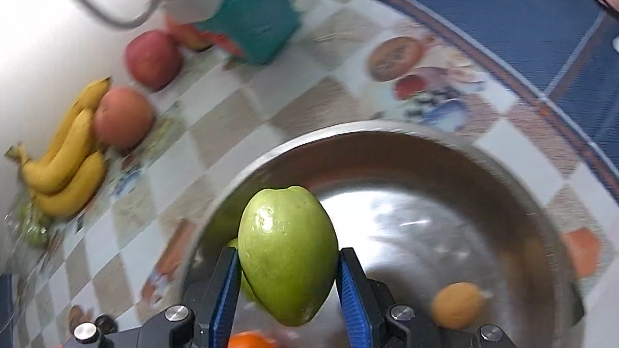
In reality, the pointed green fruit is 3.7cm wide.
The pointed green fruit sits 10.1cm from the camera.
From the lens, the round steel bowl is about 12.0cm away.
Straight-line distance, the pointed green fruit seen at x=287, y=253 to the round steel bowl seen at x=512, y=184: 11.4cm.
